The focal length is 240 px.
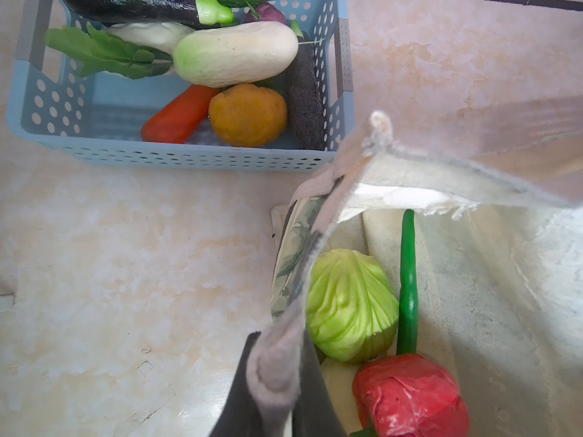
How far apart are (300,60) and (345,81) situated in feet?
0.194

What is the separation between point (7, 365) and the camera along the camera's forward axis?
222 mm

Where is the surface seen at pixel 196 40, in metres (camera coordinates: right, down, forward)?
(-0.093, -0.162, 0.225)

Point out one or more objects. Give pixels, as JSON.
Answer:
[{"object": "green cabbage", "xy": [351, 306]}, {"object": "thin green chili", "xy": [408, 279]}]

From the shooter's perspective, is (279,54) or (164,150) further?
(279,54)

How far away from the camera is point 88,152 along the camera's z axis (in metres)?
0.215

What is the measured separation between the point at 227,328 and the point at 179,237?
10.9 centimetres

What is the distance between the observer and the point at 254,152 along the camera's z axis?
22.2cm

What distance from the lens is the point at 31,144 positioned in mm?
246

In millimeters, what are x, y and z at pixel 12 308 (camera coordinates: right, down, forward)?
(-280, 85, 227)

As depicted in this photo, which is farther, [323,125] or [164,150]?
[323,125]

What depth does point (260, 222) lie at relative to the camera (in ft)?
0.964

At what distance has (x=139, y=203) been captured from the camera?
0.868 ft

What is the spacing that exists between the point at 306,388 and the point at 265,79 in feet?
0.908

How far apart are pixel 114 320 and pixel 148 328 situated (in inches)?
1.39

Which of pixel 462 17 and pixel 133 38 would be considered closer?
pixel 133 38

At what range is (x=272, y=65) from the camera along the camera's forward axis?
0.813 feet

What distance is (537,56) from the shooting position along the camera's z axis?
432 mm
